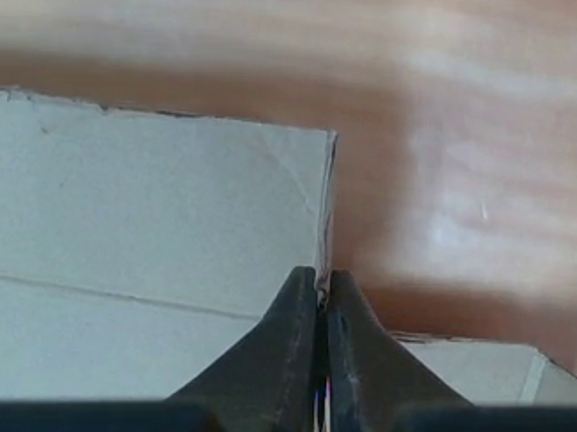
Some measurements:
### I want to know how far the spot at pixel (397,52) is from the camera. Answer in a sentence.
The image puts the spot at pixel (397,52) at a depth of 19.1 cm.

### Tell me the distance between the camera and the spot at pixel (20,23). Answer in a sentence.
The spot at pixel (20,23) has a depth from the camera of 19.8 cm.

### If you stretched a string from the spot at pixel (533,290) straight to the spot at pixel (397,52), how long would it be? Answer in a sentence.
The segment joining the spot at pixel (533,290) and the spot at pixel (397,52) has a length of 8.5 cm.

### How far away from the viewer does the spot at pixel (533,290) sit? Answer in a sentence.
The range from the camera to the spot at pixel (533,290) is 21.0 cm.

